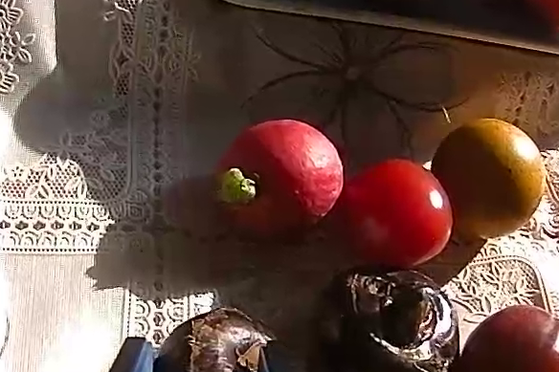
- With an aperture of 1.9 in, is the gripper wide enough for the glossy red cherry tomato at (397, 219)? (Y/N)
- Y
- Please say which way the glossy red cherry tomato at (397, 219) must be moved horizontally for it to be centred in this photo.
- Left
